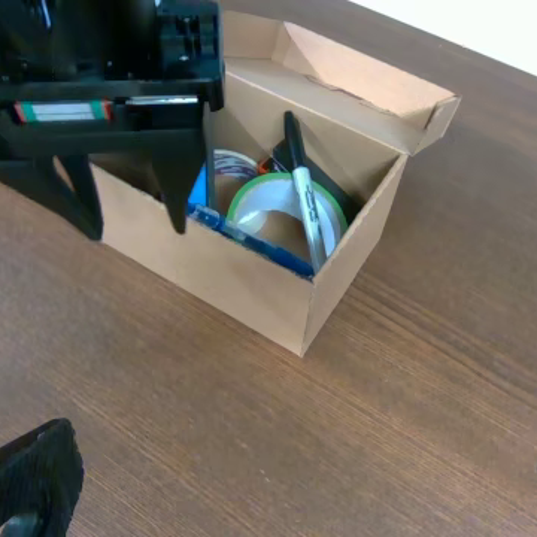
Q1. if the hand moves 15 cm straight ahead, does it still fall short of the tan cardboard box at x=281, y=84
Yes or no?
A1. yes

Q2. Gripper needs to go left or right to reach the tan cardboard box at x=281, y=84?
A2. left

